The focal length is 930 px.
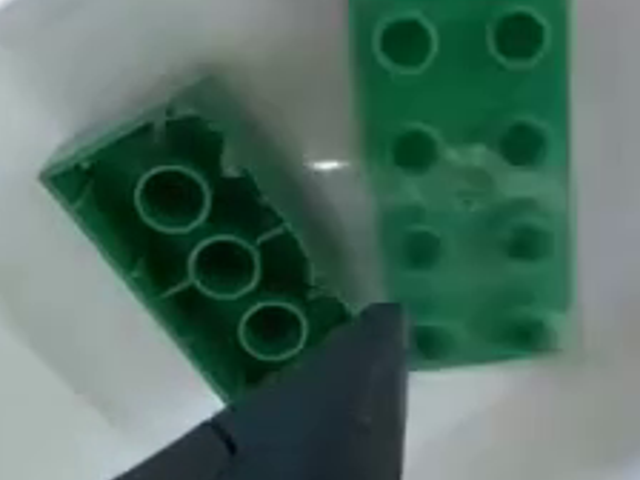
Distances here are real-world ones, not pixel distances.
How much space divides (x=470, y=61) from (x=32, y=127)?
3.53 inches

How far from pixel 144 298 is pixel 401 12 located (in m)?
0.073

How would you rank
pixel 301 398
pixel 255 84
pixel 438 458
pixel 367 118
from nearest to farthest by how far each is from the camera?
pixel 301 398, pixel 367 118, pixel 255 84, pixel 438 458

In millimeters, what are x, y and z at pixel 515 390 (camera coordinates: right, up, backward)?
(49, -37, -226)

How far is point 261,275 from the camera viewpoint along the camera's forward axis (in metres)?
0.187

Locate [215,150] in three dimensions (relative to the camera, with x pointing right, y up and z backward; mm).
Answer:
(-18, 17, -179)

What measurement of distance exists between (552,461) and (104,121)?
0.118 meters

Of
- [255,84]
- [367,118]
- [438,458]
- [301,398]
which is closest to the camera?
[301,398]

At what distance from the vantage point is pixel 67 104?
195 millimetres

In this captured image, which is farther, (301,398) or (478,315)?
(478,315)

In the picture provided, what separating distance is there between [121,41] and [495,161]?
77 millimetres

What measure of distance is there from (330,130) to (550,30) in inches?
2.12

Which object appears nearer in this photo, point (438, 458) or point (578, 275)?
point (578, 275)

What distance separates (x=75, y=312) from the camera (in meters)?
0.214

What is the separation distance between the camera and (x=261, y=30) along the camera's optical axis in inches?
7.37

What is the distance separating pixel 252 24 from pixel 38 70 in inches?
1.67

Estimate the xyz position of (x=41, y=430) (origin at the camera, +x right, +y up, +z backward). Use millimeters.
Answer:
(-60, -42, -224)

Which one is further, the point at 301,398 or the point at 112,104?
the point at 112,104

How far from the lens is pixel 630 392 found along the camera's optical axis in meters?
0.202

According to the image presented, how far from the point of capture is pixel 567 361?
0.720 ft

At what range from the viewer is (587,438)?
20.0cm

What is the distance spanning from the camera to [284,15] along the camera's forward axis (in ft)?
0.610

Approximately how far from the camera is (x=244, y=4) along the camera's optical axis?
18.5 cm
